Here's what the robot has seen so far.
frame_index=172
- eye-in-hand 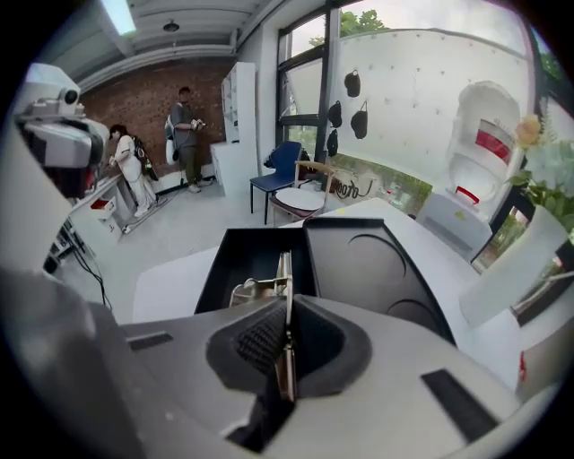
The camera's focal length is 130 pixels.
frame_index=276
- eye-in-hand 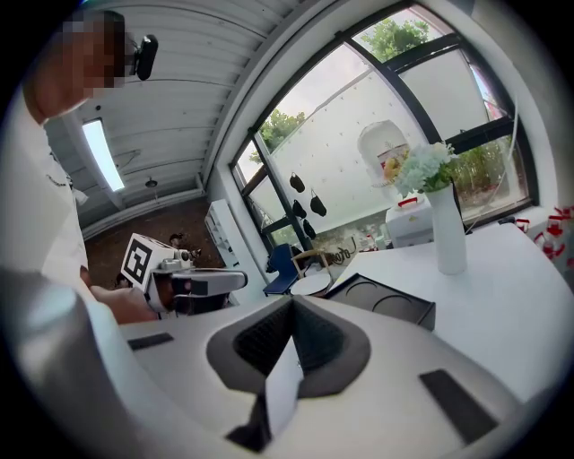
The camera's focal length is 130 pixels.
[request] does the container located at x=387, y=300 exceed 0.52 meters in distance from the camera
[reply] No.
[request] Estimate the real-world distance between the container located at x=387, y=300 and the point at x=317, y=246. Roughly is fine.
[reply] 1.6 meters.
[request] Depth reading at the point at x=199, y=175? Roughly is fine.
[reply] 2.7 meters.
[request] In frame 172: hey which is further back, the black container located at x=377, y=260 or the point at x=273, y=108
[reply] The point at x=273, y=108.
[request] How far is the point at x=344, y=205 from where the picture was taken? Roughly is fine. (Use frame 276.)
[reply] 1.4 meters.
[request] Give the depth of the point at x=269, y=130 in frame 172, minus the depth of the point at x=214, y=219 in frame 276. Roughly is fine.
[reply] -0.5 meters.
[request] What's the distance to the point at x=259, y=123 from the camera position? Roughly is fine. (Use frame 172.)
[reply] 1.7 meters.
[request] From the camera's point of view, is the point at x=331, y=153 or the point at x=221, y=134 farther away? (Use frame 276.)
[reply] The point at x=221, y=134.
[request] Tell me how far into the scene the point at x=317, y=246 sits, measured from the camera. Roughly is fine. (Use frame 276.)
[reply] 1.8 meters.
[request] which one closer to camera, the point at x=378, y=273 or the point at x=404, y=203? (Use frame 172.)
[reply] The point at x=378, y=273.
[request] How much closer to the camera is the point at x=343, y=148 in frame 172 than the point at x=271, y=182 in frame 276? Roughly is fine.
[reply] 0.8 meters.
